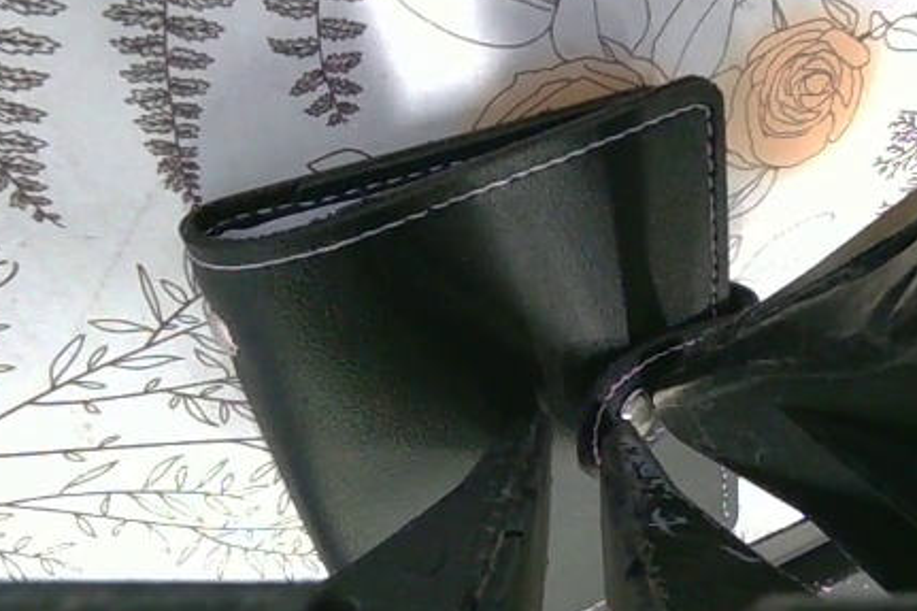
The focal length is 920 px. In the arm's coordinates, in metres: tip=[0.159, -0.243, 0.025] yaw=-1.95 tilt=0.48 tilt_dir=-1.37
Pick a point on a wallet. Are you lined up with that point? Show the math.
Wallet: pixel (432, 282)
Going straight down, the gripper lands at: (566, 424)
Error right in the picture ≈ -0.020 m
Error up in the picture ≈ 0.033 m
Picture right, in the arm's axes = (cos(yaw), sin(yaw)) = (cos(-1.95), sin(-1.95)) = (-0.370, -0.929)
Picture up, in the arm's axes = (-sin(yaw), cos(yaw)) = (0.929, -0.370)
Move = error right × picture right + error up × picture up = -0.020 × (-0.370, -0.929) + 0.033 × (0.929, -0.370) = (0.038, 0.006) m
Goal = tip + move = (0.159, -0.243) + (0.038, 0.006) = (0.197, -0.237) m
Distance to move = √(0.038² + 0.006²) = 0.038 m
Lined up (within 0.02 m)? 0.038 ≥ 0.02, so no
